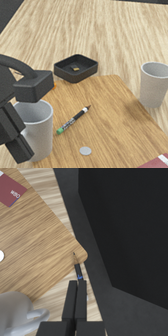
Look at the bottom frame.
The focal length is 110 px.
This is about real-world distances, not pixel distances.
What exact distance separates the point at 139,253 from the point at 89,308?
38.9 centimetres

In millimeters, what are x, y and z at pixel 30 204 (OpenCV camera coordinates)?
(-109, -96, 220)

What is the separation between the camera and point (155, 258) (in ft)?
1.31

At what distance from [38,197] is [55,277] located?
0.546 ft

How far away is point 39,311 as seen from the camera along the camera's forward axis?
0.16 meters

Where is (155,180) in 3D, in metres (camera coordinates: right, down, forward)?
(0.206, -0.205, 0.299)

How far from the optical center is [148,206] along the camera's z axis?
353 mm

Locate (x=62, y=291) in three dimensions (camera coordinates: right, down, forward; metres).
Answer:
(-0.037, 0.069, 0.194)

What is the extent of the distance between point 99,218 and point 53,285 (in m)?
0.75

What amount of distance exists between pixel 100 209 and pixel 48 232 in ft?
2.12

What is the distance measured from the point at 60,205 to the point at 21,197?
0.261 feet

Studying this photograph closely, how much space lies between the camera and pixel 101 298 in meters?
1.07

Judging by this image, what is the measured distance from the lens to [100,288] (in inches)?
42.98

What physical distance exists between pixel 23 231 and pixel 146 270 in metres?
0.49

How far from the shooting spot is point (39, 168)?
237 mm

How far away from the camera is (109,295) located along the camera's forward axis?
3.556 feet

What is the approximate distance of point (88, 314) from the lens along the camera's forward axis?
190mm

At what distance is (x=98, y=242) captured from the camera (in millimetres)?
1089
